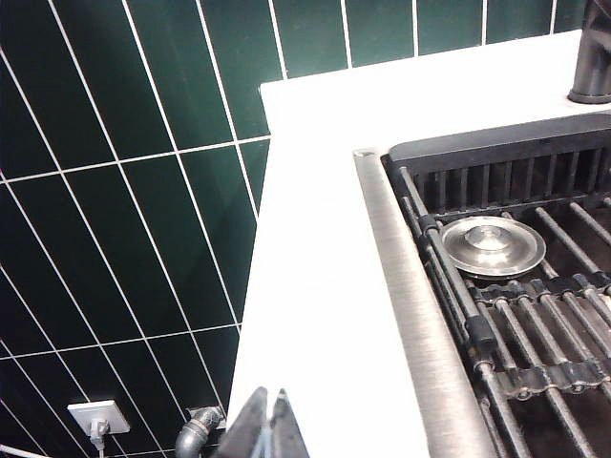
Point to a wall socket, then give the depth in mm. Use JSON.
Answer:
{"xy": [100, 414], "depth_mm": 812}

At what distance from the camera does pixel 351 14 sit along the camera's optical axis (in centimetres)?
48.3

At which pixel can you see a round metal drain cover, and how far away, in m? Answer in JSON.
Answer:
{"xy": [492, 244], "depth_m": 0.354}

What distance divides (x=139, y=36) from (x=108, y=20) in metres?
0.036

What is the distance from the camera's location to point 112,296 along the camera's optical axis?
26.59 inches

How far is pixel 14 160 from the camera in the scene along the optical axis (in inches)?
22.14

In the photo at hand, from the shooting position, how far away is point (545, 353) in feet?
0.935

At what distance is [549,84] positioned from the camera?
508 mm

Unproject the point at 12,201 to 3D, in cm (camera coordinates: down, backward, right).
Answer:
(-3.9, -59.2, -40.9)

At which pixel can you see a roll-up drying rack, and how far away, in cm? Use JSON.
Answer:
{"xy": [545, 334], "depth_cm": 28.8}

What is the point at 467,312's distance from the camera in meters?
0.234

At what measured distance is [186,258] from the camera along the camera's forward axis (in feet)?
2.101

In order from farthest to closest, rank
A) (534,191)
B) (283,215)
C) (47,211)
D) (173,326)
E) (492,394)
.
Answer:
(173,326), (47,211), (534,191), (283,215), (492,394)

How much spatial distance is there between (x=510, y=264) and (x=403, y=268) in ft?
0.412

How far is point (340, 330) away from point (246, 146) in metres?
0.377

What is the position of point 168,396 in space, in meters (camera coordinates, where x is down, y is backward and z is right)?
(0.303, -0.792, -0.264)

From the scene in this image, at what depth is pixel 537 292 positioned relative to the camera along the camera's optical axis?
1.067ft

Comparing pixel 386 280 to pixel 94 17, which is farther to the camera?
pixel 94 17

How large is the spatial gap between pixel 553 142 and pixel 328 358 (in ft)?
0.993

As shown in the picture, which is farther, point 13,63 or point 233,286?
point 233,286
